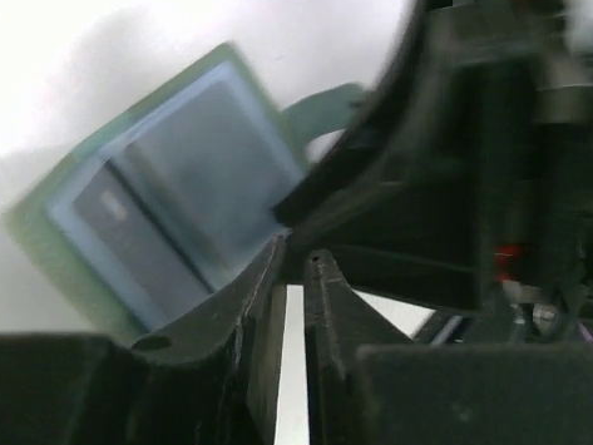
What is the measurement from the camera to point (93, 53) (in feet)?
0.616

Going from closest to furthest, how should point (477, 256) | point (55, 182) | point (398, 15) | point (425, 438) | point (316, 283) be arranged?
1. point (425, 438)
2. point (316, 283)
3. point (477, 256)
4. point (55, 182)
5. point (398, 15)

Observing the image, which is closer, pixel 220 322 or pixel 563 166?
pixel 220 322

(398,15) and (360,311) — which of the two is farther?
(398,15)

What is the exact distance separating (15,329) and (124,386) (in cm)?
16.4

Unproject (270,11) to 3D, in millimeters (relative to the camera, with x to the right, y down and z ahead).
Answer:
(-13, -101, 231)

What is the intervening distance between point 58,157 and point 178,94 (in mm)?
52

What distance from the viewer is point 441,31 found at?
11.0cm

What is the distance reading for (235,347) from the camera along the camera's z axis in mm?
77

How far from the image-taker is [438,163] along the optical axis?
0.409ft

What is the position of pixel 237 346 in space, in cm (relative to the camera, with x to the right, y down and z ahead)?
(-0.9, 2.0, 7.9)

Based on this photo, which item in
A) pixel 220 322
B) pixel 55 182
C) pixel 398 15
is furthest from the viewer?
pixel 398 15

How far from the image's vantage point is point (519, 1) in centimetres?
10.5

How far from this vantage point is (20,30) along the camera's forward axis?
6.84 inches

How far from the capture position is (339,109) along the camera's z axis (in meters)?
0.251

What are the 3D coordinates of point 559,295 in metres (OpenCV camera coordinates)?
(0.211, 0.058, 0.386)

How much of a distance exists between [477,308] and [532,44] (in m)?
0.092

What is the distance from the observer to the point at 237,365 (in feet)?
0.249

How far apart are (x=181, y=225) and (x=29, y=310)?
62 millimetres

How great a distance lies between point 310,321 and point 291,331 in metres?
0.161

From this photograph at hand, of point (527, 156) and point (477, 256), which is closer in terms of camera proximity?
point (527, 156)

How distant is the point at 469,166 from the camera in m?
0.125
